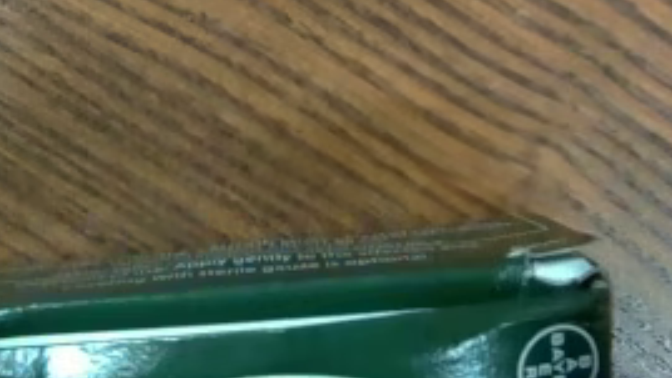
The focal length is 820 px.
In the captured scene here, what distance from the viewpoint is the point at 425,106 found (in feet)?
0.311

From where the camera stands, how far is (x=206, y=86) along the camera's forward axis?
3.62 inches

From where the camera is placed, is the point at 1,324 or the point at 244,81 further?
the point at 244,81

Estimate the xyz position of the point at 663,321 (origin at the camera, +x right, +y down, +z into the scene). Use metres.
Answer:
(0.038, 0.016, 0.101)

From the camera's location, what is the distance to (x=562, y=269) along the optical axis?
72mm

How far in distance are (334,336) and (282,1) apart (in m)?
0.041

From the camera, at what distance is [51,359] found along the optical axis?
66 mm

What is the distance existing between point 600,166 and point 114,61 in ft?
0.188

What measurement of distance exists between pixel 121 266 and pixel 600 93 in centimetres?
5.8

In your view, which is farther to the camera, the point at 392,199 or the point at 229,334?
the point at 392,199

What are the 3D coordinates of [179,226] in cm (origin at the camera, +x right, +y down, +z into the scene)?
(-1.8, 0.4, 9.4)

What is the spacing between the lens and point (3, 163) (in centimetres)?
9.1

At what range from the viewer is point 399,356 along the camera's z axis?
6.9 centimetres

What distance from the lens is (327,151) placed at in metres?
0.094

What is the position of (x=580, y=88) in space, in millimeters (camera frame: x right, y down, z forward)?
(27, -11, 96)

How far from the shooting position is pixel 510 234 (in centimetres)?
9.0

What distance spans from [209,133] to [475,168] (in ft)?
0.101

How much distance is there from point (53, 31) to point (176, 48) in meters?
0.014

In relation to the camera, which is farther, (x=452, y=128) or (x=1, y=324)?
(x=452, y=128)

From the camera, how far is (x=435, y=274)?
0.071 metres
